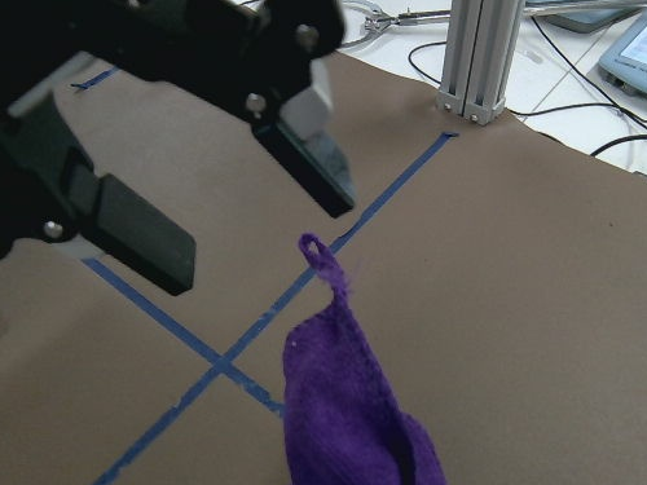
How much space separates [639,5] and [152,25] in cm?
98.1

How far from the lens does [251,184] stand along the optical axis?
604 millimetres

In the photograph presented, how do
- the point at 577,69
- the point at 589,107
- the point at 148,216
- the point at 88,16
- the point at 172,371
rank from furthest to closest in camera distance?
the point at 577,69
the point at 589,107
the point at 172,371
the point at 148,216
the point at 88,16

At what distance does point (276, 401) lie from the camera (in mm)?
451

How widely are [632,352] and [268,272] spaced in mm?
302

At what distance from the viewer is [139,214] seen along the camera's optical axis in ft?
0.680

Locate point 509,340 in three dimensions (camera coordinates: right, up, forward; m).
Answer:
(0.148, -0.078, 0.477)

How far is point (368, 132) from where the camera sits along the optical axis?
0.648m

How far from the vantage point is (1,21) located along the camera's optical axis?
0.138 m

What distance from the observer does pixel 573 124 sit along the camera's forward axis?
0.800 meters

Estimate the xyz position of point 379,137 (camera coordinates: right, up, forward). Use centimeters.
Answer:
(6.0, 11.3, 64.3)

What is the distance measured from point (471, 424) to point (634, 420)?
117mm

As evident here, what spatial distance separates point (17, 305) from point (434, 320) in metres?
0.359

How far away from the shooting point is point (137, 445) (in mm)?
435

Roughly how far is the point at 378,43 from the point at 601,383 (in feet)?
2.174

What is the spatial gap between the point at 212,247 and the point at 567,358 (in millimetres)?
317

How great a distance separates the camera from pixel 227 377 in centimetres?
46.7

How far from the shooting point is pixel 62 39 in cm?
14.4

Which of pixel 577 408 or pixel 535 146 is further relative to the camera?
pixel 535 146

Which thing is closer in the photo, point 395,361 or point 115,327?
point 395,361

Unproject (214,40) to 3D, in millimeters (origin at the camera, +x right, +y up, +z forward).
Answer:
(-29, 53, 157)

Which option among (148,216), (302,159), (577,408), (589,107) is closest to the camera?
(302,159)

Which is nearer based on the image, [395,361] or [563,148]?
[395,361]
